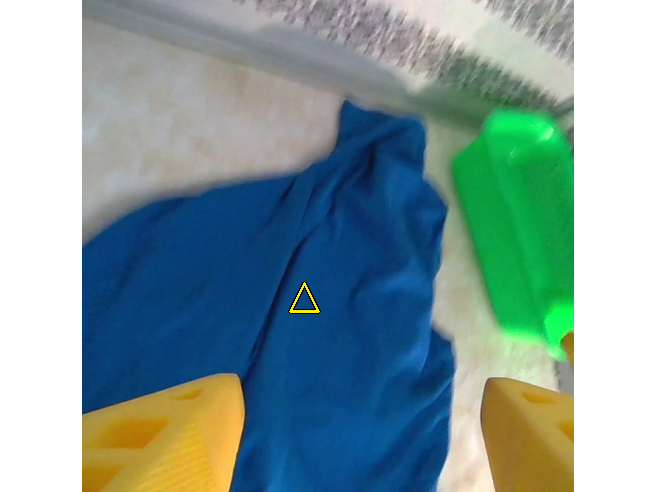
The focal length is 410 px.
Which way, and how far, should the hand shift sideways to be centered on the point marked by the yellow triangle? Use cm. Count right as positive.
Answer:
-6.0
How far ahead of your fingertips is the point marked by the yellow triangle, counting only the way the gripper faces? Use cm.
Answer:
29.1
